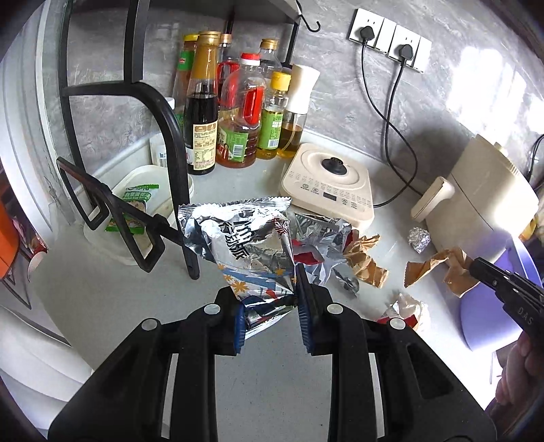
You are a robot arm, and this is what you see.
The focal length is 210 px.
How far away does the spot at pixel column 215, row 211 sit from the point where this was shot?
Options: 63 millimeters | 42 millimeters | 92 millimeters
92 millimeters
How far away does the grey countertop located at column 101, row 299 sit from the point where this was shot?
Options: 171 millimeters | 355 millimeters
171 millimeters
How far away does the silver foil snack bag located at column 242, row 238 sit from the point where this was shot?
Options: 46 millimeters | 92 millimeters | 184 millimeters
92 millimeters
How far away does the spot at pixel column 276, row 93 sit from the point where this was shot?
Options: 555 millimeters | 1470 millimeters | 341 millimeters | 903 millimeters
341 millimeters
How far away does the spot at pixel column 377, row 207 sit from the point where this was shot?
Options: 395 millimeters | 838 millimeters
395 millimeters
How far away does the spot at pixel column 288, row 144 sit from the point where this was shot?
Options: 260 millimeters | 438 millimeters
438 millimeters
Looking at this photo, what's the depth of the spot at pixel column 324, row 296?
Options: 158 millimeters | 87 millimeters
87 millimeters
